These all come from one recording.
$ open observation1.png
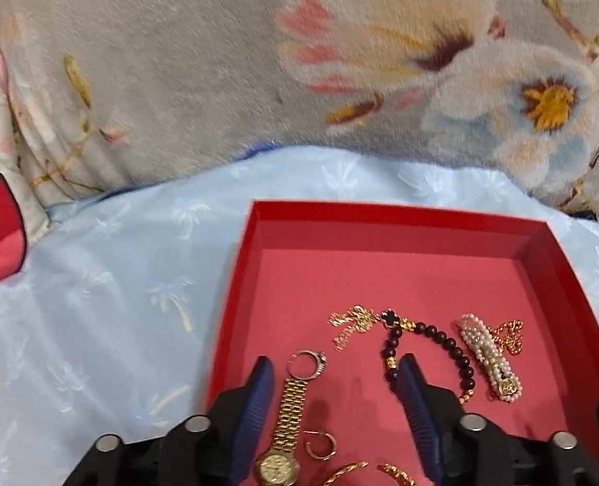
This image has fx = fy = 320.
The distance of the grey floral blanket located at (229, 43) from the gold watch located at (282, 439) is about 30.0 centimetres.
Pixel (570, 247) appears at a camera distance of 25.0 centimetres.
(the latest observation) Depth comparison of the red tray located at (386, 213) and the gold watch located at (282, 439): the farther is the red tray.
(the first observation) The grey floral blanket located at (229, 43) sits 23.9 centimetres from the camera.
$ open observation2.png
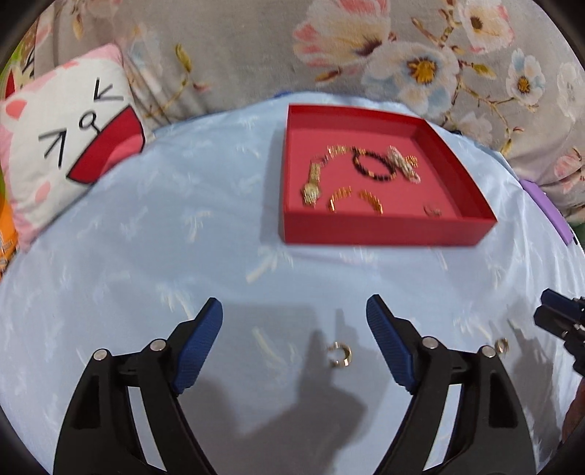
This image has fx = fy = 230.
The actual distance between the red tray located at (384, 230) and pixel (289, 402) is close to 16.0 centimetres.
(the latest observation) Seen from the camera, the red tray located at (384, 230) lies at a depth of 19.1 centimetres.
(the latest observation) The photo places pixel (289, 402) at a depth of 11.8 centimetres.
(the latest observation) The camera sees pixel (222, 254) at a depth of 20.1 centimetres.
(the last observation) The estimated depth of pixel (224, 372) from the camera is 12.9 centimetres.
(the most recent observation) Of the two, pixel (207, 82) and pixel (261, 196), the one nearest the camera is pixel (261, 196).
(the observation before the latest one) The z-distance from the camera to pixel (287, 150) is 31.7 centimetres.
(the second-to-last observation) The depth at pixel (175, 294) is 23.8 centimetres.
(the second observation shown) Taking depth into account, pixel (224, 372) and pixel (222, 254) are 10.7 centimetres apart.
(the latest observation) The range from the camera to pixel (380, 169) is 28.9 centimetres.
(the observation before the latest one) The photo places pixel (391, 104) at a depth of 27.0 centimetres.
